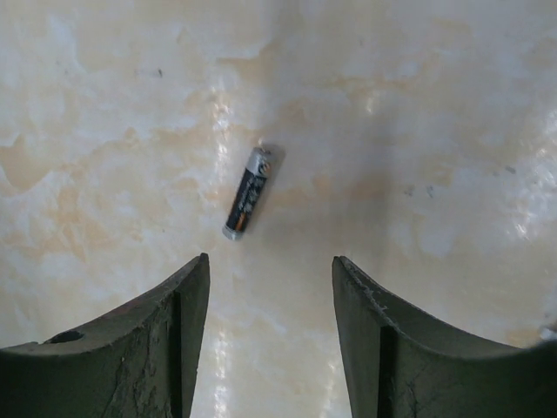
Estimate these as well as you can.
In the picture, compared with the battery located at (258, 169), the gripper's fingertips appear lower.
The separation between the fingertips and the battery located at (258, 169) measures 4 cm.
